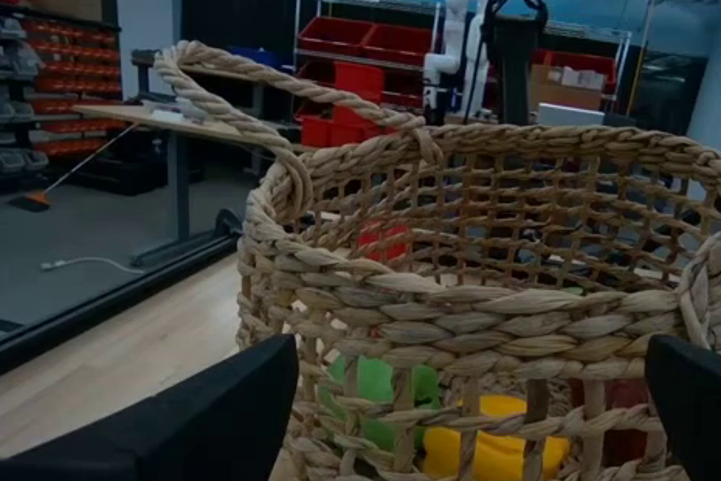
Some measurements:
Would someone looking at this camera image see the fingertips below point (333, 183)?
yep
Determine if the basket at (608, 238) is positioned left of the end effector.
nope
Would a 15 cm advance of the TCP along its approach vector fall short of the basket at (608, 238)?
yep
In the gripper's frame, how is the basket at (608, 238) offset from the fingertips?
right by 11.8 cm; down by 4.8 cm; forward by 26.3 cm
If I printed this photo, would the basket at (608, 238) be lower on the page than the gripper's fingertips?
nope
